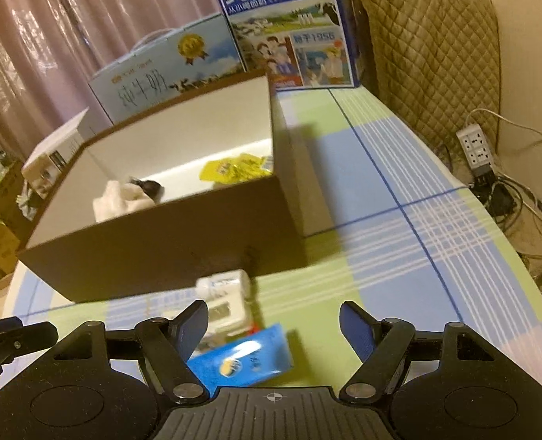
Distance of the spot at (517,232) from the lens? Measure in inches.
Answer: 20.8 in, roughly.
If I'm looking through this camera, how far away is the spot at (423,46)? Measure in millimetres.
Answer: Looks like 508 mm.
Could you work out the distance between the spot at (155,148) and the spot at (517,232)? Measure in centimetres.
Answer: I'd say 80.5 cm.
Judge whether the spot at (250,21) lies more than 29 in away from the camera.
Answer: no
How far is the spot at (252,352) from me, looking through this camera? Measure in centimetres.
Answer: Looks like 20.8 cm.
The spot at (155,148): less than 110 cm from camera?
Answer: yes
